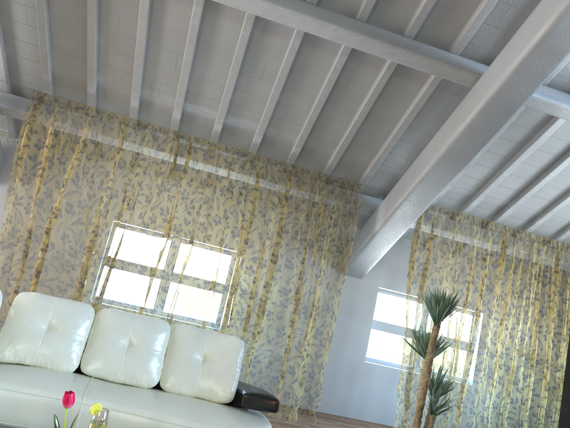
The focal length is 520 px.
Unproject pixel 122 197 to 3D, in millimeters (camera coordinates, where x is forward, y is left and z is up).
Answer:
(11272, 3514, 356)

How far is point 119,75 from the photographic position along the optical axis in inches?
198

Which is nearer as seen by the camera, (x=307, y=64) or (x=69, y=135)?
(x=307, y=64)

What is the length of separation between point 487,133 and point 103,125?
8.95 m

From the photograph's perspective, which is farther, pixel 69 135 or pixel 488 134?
pixel 69 135

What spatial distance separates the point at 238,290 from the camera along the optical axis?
10641mm

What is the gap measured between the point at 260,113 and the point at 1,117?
9.38ft

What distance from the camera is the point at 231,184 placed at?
1146 centimetres

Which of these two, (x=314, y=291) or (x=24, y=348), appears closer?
(x=24, y=348)

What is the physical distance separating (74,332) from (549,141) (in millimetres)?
4597

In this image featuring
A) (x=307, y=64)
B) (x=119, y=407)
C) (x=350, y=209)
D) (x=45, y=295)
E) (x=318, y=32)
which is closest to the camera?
(x=119, y=407)

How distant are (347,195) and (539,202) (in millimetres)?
5892

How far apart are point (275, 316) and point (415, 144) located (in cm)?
643

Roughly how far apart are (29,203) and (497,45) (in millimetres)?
9838

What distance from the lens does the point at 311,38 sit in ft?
14.7

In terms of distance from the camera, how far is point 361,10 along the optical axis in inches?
164

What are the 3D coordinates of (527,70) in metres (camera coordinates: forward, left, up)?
(3.87, -1.78, 1.06)

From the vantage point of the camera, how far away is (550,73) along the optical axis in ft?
12.7

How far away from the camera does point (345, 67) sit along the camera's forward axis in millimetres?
4695

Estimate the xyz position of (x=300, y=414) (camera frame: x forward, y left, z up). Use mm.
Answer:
(10431, -318, -4010)

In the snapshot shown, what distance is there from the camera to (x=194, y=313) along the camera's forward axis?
421 inches

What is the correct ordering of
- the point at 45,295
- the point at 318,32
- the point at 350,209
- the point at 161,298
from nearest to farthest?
the point at 45,295
the point at 318,32
the point at 161,298
the point at 350,209

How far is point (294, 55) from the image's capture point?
4.58 m
